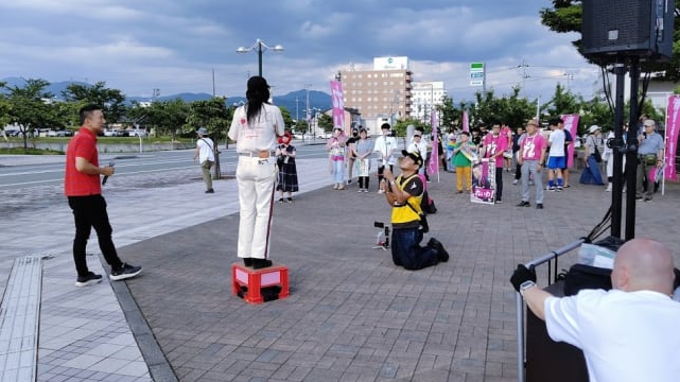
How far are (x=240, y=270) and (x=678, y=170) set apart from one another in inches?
759

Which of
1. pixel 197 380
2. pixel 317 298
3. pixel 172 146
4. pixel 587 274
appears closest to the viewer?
pixel 587 274

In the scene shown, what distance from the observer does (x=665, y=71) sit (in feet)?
59.9

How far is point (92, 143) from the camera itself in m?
5.81

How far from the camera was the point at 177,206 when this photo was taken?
41.1ft

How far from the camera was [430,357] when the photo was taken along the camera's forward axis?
13.4 ft

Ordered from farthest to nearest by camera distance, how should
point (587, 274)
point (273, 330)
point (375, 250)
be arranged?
point (375, 250) > point (273, 330) > point (587, 274)

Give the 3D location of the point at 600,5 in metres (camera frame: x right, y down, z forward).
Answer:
(2.20, -1.56, 4.70)

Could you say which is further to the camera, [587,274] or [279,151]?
[279,151]

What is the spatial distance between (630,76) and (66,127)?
1916 inches

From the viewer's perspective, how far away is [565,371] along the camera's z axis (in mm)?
2762

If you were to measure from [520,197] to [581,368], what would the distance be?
11563mm

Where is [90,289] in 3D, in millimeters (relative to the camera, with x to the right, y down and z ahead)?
(-2724, 1072, 5987)

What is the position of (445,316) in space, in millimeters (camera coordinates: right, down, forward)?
(939, 1124, 4953)

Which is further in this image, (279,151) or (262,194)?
(279,151)

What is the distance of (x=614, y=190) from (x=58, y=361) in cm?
452

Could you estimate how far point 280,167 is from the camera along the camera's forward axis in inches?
525

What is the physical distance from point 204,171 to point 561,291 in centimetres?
1271

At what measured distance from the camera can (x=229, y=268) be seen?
6.80 m

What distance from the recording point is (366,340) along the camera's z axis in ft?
14.5

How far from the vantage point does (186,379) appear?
12.4 feet

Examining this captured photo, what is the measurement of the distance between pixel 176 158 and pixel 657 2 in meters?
33.7
